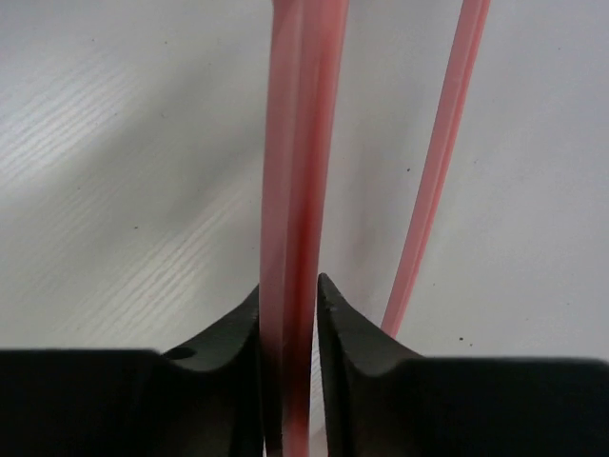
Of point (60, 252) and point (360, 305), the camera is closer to point (60, 252).
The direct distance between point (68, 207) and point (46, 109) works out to 4.9 centimetres.
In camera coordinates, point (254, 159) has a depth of 20.2 centimetres.
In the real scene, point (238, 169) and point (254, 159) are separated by 1.1 centimetres, point to point.
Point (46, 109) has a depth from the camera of 18.2 centimetres.
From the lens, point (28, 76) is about 18.0 centimetres away.
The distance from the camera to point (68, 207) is 18.2 centimetres.
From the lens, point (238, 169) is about 20.0 centimetres away.
